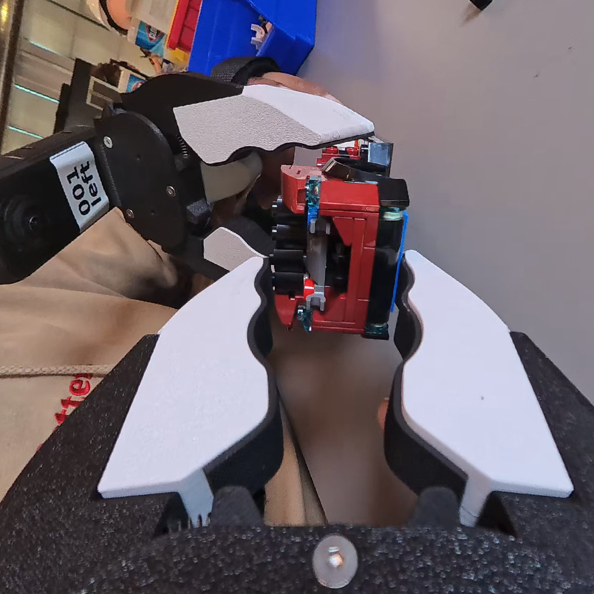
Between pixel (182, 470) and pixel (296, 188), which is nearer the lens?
pixel (182, 470)
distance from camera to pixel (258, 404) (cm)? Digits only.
7.7
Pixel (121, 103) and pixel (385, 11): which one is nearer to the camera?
pixel (121, 103)
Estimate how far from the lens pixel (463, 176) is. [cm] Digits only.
19.2
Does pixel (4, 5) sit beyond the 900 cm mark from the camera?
No.
